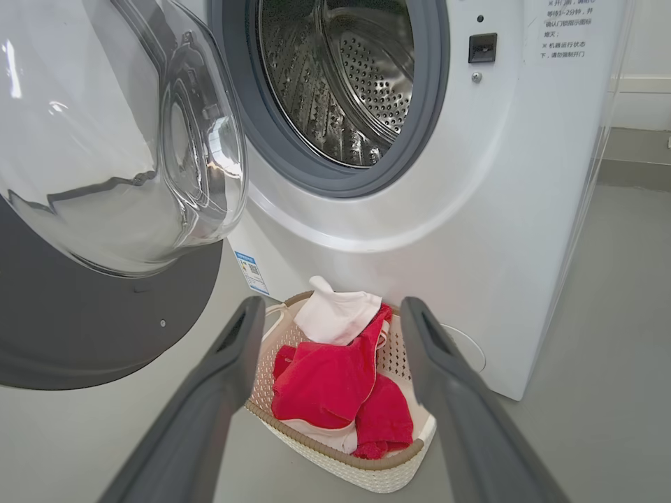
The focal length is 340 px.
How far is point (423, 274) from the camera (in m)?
0.461
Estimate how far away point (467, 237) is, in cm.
38.8
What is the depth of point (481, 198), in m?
0.352
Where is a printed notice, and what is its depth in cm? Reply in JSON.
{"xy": [565, 25], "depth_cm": 24.0}
